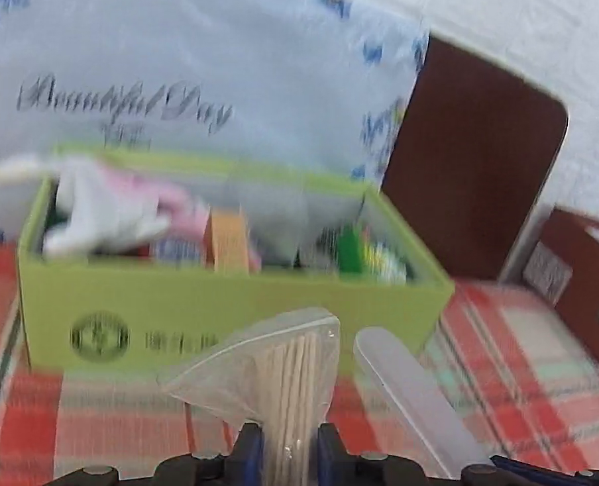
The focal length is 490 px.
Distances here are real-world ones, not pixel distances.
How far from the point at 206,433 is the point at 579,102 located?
53.9 centimetres

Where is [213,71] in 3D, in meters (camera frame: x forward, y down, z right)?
(0.370, -0.137, -0.066)

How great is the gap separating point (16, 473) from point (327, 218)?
13.12 inches

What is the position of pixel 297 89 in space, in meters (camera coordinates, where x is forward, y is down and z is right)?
(0.398, -0.129, -0.001)

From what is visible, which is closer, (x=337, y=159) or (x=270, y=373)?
(x=270, y=373)

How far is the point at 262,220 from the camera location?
1.418 feet

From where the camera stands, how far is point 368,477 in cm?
9.4

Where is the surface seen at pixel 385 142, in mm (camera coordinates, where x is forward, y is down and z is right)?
(445, -94, 79)

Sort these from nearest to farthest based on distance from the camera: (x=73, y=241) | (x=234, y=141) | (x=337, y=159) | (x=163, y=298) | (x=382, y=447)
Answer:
(x=73, y=241)
(x=163, y=298)
(x=382, y=447)
(x=234, y=141)
(x=337, y=159)

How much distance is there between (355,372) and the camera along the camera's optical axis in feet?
1.15

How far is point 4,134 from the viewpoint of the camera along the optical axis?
339 millimetres

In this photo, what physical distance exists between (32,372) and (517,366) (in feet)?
1.35

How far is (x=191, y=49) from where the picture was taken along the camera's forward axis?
1.168ft

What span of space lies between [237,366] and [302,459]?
0.04m

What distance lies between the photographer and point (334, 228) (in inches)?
18.10

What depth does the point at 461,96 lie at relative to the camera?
0.44 metres

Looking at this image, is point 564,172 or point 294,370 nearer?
point 294,370

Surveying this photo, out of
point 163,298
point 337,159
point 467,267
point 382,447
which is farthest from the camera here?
point 467,267

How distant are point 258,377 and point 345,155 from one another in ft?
1.03

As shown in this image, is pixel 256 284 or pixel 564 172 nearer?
pixel 256 284

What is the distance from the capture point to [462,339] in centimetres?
43.5

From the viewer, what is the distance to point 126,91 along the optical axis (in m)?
0.36

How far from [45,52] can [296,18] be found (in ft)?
0.64
